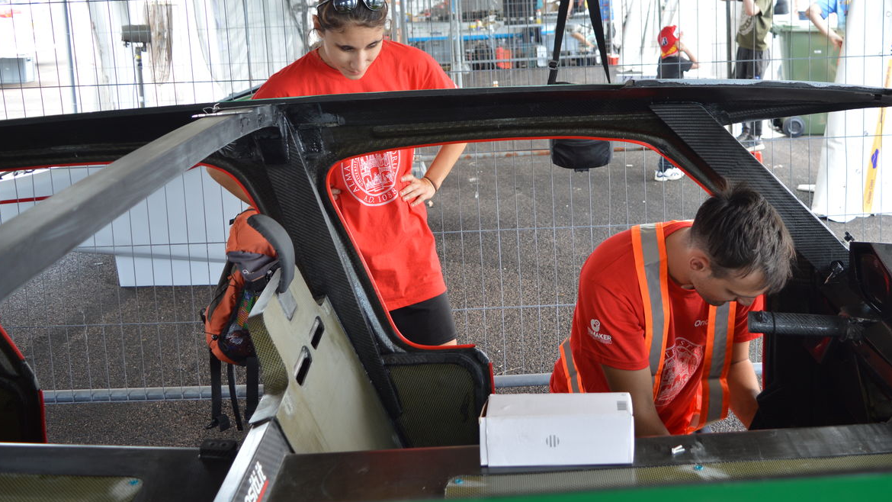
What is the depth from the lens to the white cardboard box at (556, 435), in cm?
119.1
